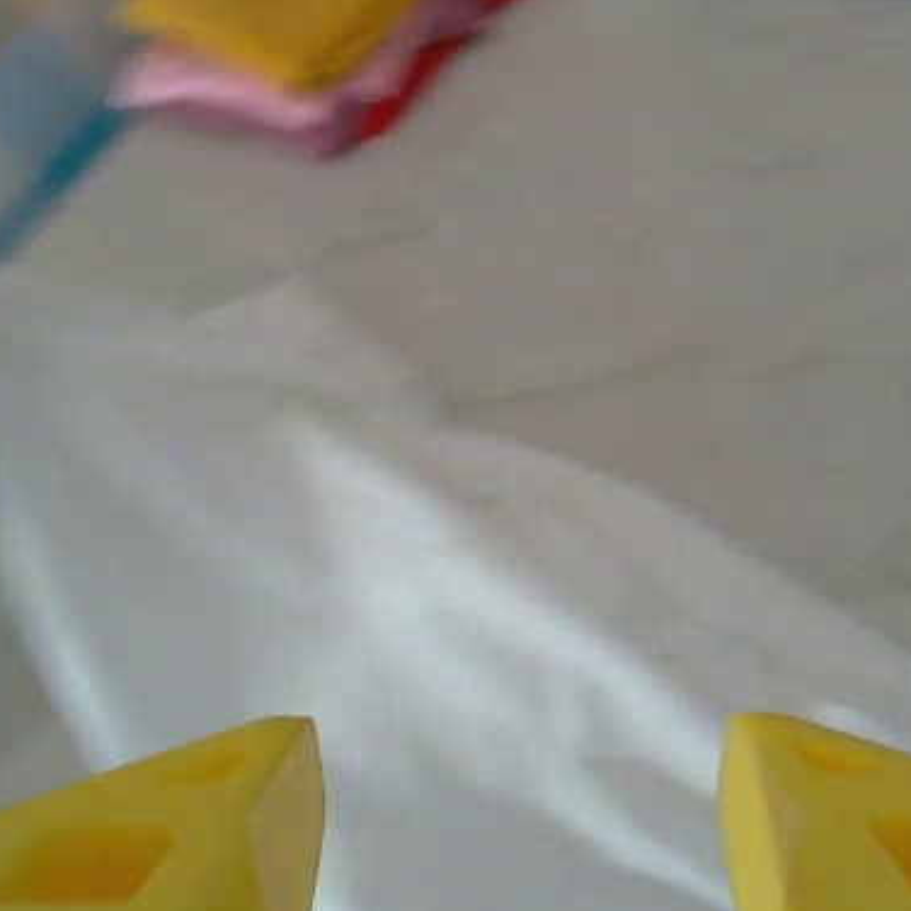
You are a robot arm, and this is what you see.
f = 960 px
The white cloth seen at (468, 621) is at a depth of 0.42m.
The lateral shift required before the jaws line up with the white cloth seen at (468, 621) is 0.02m to the left.
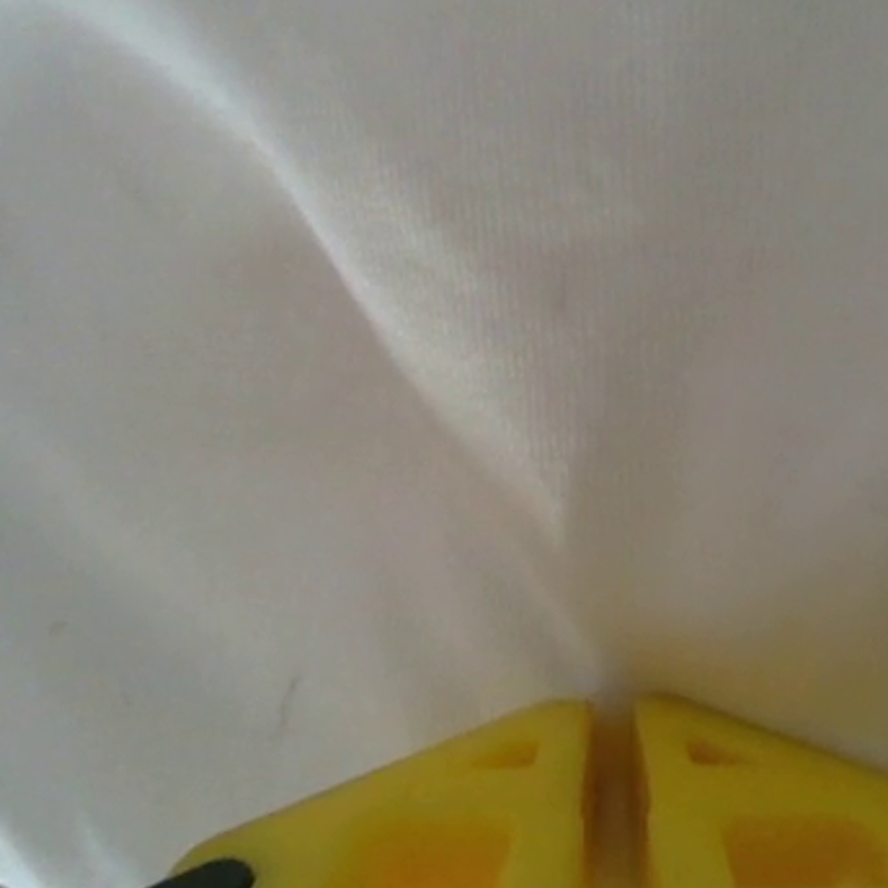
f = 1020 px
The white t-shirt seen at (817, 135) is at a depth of 0.08m.
